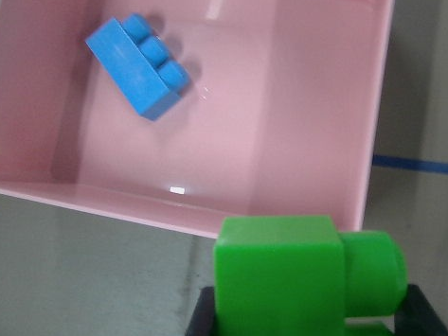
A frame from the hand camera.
Jaw opening for the blue block? Roughly is fine. Reply in plain English.
It measures about 6cm.
Can you estimate how long the blue block is? Roughly is fine. Reply in plain English.
10cm or so.
Along the viewing direction, how far away is the blue block? Roughly is fine. Reply in plain English.
Depth: 41cm.
